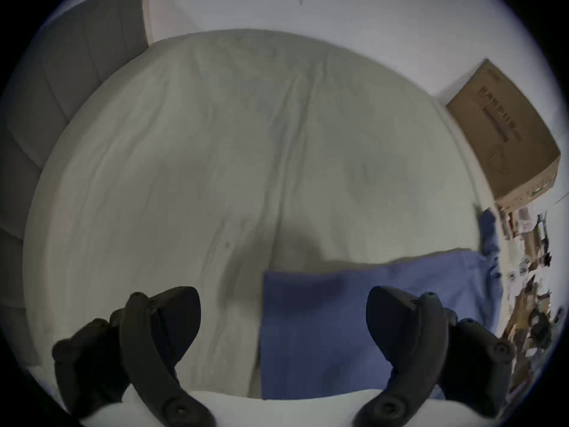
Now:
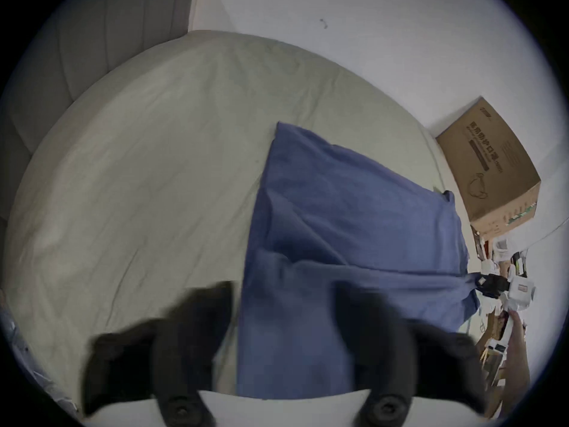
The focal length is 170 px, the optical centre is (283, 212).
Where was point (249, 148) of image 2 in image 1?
[215, 231]
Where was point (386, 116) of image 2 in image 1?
[396, 96]
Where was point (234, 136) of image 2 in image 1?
[191, 214]
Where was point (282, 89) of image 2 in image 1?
[256, 95]
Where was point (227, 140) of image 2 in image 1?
[182, 224]
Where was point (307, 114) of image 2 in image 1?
[298, 128]
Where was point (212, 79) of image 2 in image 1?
[159, 110]
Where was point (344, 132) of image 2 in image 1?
[357, 142]
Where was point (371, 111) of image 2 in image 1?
[379, 95]
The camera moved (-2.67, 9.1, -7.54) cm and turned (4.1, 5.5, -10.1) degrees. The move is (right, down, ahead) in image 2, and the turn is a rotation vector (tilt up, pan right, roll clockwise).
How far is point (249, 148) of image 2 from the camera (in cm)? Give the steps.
Same point in image 1: (215, 231)
Lens distortion: small
With the camera's turn undone = (215, 231) rotated by (-4.1, -5.5, 10.1) degrees = (191, 230)
Parallax in y = 230 - 148 = 82 px
Pixels from centre = 230 - 212 = 18 px
Depth = (focal length · move down - pixels from centre · move ahead) / parallax = (170 · 9.1 - 18 · (-7.54)) / 82 = (1547 - (-135.72)) / 82 = 1682.72 / 82 = 20.5 cm
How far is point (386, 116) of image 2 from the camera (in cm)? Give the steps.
Same point in image 1: (396, 96)
Lens distortion: too large to triangulate
Depth ≈ 43.5 cm
